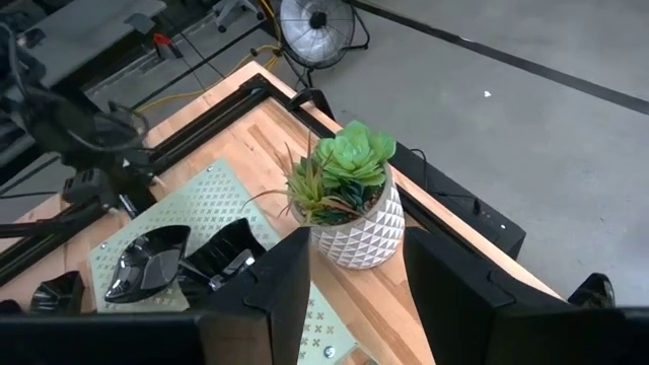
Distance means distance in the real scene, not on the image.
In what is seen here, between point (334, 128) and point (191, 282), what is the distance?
387 mm

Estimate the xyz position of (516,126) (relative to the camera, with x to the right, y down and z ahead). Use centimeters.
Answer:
(87.7, -26.6, 154.6)

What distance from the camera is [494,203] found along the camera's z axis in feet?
4.470

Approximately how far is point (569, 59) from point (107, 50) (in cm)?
203.1

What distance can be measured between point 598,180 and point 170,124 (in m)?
1.533

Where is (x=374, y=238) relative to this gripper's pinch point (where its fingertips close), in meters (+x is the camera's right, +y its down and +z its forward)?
(0.041, 0.048, 0.282)

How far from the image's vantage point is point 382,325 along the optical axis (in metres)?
0.406

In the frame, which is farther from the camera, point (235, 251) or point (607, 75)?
point (607, 75)

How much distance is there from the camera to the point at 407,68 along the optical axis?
2.022 m

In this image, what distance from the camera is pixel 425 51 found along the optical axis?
6.794 ft

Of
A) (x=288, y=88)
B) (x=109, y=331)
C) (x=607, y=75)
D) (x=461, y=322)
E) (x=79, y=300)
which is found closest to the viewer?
(x=109, y=331)

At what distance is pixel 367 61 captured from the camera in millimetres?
2181

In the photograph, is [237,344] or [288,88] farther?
[288,88]

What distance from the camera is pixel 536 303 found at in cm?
5.9

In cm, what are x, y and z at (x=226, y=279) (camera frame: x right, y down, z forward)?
(-10.7, 9.9, 33.6)

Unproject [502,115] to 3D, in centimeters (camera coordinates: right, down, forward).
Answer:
(84.0, -33.1, 160.5)

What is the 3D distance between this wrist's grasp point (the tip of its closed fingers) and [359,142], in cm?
28.0

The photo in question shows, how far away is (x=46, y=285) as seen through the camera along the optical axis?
0.568m

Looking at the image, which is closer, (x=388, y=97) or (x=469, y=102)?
(x=469, y=102)

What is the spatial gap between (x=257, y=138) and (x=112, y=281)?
0.393 meters

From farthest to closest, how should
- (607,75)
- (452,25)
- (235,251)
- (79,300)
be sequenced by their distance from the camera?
(452,25) → (607,75) → (79,300) → (235,251)

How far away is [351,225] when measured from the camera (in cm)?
35.8

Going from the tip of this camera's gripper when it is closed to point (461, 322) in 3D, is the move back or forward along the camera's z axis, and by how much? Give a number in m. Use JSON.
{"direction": "back", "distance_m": 0.040}

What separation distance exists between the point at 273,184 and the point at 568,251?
1147 millimetres

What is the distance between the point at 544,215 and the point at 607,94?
2.383 feet

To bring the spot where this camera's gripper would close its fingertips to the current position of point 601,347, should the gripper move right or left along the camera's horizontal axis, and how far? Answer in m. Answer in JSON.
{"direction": "right", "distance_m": 0.021}

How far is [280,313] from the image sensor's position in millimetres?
67
